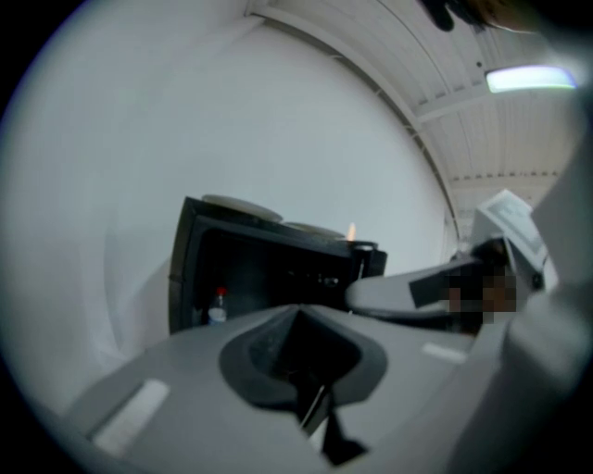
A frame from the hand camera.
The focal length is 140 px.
What's the z-distance of the surface at (309, 146) from the camera in inches? No need to be exact. Digits only. -> 26
When you look at this photo, can you tell me which of the two, the surface at (402, 228) or the surface at (227, 184), is positioned farther away from the camera that took it? -> surface at (402, 228)
What's the depth to the surface at (257, 219) in inches? No need to be exact. Digits only. -> 8
